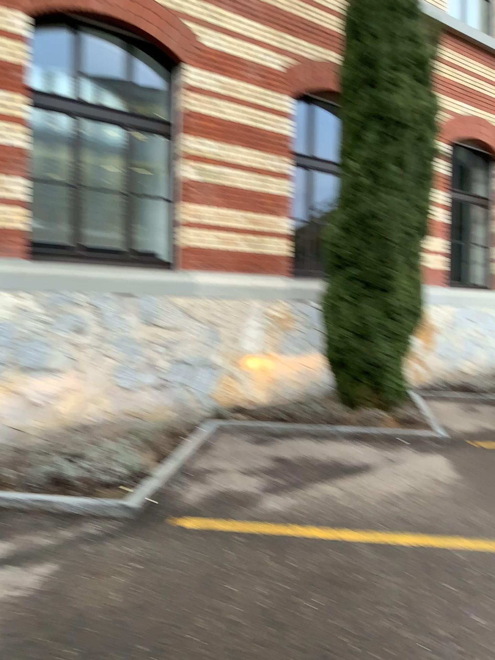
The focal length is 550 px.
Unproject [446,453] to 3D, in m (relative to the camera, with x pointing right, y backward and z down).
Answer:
(1.76, -4.82, 1.16)

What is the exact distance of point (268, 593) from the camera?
2607 millimetres

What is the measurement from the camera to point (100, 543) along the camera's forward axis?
10.4 feet

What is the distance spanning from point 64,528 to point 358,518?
1.83 metres

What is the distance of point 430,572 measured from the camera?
9.27 feet

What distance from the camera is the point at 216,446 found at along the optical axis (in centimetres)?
480

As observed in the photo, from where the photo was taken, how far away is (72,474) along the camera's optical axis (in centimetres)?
384

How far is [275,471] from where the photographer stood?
4.37m

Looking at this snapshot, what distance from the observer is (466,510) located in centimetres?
377

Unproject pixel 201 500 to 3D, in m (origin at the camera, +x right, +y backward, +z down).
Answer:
(-0.31, -3.78, 1.23)

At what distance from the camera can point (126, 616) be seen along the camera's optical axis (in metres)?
2.36

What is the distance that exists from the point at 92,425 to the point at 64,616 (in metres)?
2.60

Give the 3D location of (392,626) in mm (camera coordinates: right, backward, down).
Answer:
(615, -2312, 1285)

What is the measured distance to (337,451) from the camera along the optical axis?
476cm

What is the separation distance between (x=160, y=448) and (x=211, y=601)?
7.03 ft
